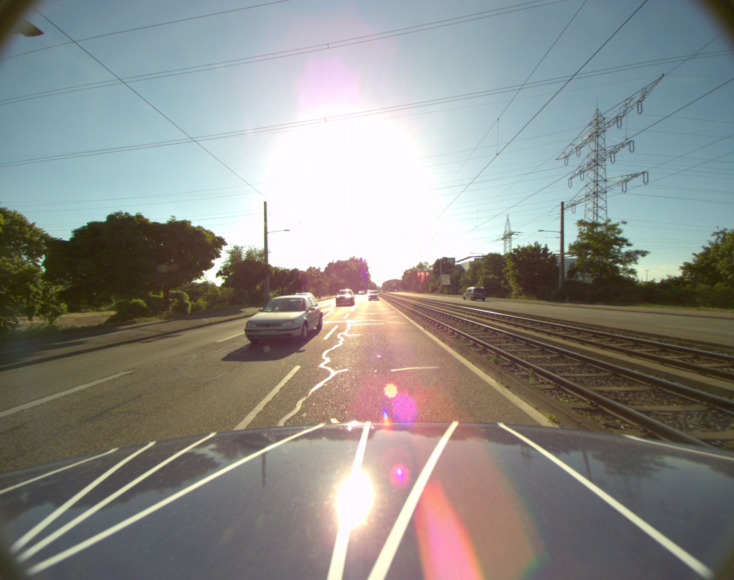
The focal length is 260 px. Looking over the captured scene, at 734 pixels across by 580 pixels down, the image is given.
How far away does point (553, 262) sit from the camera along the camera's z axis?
112 feet

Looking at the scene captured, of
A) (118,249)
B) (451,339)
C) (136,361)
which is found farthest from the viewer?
(118,249)

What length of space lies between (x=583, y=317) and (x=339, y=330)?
13662 mm

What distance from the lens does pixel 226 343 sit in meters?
8.70

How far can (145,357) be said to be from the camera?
709 cm

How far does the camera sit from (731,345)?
24.1 ft

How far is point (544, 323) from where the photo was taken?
12278mm

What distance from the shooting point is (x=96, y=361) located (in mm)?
6846

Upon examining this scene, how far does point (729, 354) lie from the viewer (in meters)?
6.11

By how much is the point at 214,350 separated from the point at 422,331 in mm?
6989

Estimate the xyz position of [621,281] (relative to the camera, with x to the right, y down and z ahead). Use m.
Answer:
(24.87, -1.16, 25.35)

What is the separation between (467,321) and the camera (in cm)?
1372

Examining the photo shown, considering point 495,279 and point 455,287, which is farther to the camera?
point 455,287

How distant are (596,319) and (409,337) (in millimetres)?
11721

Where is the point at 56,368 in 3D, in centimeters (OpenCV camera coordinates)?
(-764, 184, 630)

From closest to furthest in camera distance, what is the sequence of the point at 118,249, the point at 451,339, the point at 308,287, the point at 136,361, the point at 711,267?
the point at 136,361 → the point at 451,339 → the point at 118,249 → the point at 711,267 → the point at 308,287

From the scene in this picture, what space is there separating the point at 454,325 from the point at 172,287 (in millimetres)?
16108

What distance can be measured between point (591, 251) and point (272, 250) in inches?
1505

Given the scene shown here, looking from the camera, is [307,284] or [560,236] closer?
[560,236]

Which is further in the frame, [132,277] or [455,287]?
[455,287]

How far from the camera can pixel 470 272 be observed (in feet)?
232

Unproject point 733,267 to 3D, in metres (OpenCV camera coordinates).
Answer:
(21.92, -1.51, 15.46)

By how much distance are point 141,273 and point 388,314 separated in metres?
13.6
